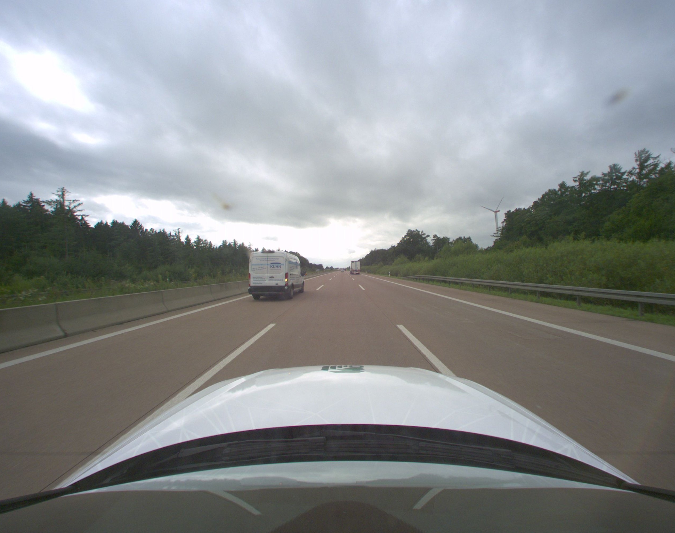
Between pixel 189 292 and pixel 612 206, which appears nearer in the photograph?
pixel 189 292

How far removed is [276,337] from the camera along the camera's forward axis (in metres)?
5.84

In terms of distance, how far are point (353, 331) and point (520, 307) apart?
7360 mm

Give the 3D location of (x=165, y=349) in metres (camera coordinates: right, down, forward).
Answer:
(-3.36, 1.61, 5.08)

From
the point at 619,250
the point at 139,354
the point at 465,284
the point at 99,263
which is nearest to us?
the point at 139,354

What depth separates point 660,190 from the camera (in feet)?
157

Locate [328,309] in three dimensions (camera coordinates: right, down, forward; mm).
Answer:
(-340, 1620, 9925)

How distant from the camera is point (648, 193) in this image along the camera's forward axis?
4964 cm

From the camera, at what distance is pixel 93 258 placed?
47822 mm

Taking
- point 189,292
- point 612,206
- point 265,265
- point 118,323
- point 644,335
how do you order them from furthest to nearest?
1. point 612,206
2. point 189,292
3. point 265,265
4. point 118,323
5. point 644,335

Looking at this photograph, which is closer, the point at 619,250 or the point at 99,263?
the point at 619,250

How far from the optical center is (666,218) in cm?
3749

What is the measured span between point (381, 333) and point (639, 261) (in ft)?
44.4

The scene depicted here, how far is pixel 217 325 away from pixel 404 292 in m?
12.4

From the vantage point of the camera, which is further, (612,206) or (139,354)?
(612,206)

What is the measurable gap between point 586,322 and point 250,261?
35.9 feet

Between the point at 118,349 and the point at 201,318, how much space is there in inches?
133

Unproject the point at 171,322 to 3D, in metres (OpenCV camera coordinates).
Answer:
(-5.11, 1.69, 7.98)

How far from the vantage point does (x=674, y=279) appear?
8.50 metres

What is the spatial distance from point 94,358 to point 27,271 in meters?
53.9

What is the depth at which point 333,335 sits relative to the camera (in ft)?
19.7

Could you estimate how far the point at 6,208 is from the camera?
7437 centimetres

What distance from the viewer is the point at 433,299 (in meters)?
12.5
